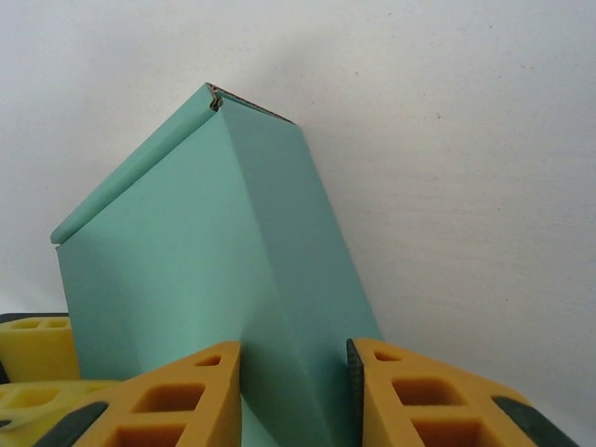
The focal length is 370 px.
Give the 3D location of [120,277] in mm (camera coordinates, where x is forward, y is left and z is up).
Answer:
(120, 59, -18)

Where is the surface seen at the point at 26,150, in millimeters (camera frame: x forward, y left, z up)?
(248, 188, 50)

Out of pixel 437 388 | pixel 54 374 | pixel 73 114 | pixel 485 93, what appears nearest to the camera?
pixel 437 388

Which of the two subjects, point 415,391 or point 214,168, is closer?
point 415,391

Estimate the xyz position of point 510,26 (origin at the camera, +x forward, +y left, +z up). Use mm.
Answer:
(91, -53, 49)

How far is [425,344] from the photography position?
0.10 meters

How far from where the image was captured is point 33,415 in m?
0.09

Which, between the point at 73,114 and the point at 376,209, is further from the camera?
the point at 73,114

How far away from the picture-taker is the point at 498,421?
0.06m

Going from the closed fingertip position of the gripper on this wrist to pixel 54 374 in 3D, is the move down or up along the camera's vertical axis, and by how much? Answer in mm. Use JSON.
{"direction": "down", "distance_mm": 21}

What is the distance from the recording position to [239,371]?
0.09 m

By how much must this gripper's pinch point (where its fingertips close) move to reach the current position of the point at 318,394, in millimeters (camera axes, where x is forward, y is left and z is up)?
(-15, -3, -2)

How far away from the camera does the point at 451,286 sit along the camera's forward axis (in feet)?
0.32

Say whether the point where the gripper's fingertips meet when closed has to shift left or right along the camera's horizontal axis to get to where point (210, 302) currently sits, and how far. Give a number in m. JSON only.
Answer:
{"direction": "left", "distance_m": 0.024}

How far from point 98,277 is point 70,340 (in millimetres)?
35

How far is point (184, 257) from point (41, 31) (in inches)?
9.34

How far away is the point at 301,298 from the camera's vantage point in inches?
3.46

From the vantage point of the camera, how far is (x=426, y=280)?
0.332 ft

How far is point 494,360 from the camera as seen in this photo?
0.09 m

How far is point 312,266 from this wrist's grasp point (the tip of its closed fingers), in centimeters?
2.4

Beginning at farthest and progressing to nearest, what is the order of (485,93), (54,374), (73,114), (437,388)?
(73,114)
(54,374)
(485,93)
(437,388)

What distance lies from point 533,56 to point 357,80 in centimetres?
4.7

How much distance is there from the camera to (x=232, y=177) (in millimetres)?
90

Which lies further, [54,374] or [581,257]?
[54,374]

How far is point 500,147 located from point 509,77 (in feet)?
0.06

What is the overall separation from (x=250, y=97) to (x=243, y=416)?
10.7 cm
